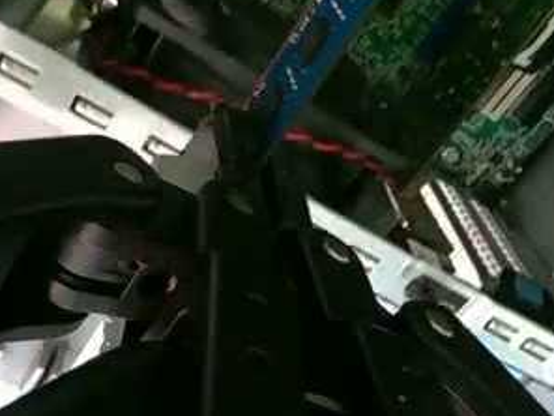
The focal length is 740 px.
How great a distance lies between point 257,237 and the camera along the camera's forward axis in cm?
11.9

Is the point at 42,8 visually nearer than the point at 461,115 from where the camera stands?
Yes

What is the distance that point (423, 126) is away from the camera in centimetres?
31.7

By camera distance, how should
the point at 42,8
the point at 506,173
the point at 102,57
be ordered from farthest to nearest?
the point at 506,173 → the point at 42,8 → the point at 102,57

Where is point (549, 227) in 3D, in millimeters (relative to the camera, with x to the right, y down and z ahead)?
(125, 9, 359)

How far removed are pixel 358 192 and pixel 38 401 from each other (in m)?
0.16

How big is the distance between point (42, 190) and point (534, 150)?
330mm

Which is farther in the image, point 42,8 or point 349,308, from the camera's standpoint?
point 42,8

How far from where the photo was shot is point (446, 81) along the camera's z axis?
31.9 cm

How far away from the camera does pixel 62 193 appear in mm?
101

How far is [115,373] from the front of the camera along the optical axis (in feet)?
0.27

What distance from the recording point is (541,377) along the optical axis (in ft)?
0.82

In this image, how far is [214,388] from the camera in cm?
7.8

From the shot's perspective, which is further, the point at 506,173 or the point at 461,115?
the point at 506,173

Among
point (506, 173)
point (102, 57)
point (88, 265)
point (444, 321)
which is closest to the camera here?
point (88, 265)

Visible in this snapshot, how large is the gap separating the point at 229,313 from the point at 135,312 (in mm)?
26

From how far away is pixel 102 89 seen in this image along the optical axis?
7.47 inches

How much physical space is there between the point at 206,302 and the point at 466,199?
301 mm

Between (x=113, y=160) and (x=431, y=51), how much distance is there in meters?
0.25

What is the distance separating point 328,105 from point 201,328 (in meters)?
0.17

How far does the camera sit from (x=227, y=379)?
80 millimetres

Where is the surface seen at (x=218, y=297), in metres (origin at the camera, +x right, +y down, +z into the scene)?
(-0.008, 0.011, 0.093)

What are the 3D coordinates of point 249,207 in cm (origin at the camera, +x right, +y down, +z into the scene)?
(-0.5, 0.0, 12.9)
